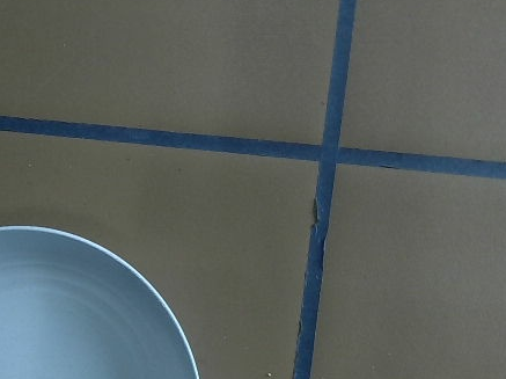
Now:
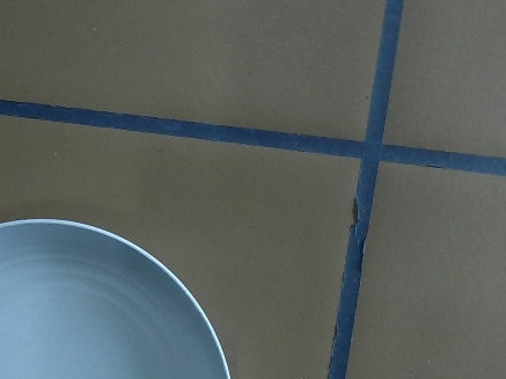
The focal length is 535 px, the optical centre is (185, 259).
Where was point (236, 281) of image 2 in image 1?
[204, 281]
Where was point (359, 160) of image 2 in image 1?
[317, 163]
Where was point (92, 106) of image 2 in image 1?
[63, 118]
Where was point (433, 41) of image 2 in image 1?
[384, 49]
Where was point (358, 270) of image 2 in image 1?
[319, 268]
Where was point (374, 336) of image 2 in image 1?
[337, 330]
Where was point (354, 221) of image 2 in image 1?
[315, 221]
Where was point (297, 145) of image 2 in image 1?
[258, 150]
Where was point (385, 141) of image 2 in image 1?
[340, 145]
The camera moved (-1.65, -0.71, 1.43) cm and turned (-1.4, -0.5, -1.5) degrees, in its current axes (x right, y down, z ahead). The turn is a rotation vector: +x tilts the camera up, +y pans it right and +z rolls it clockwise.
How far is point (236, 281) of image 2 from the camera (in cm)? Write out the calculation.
Match in image 1: (204, 281)
Lens distortion: small
Without the rotation = (204, 281) rotated by (1.4, 0.5, 1.5) degrees = (208, 268)
Disparity in x = 208 − 236 = -28 px
Pixels from centre = 208 − 185 = 23 px
Depth = (focal length × move right − pixels from centre × move ahead) ÷ disparity = (535 × (-1.65) − 23 × 1.43) ÷ (-28) = (-882.75 − 32.89) ÷ (-28) = -915.64 ÷ (-28) = 32.7 cm
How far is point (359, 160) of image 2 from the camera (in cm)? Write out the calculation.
Match in image 1: (317, 163)
Lens distortion: small
Without the rotation = (317, 163) rotated by (1.4, 0.5, 1.5) degrees = (325, 153)
Disparity in x = 325 − 359 = -34 px
Pixels from centre = 325 − 185 = 140 px
Depth = (focal length × move right − pixels from centre × move ahead) ÷ disparity = (535 × (-1.65) − 140 × 1.43) ÷ (-34) = (-882.75 − 200.2) ÷ (-34) = -1082.95 ÷ (-34) = 31.9 cm
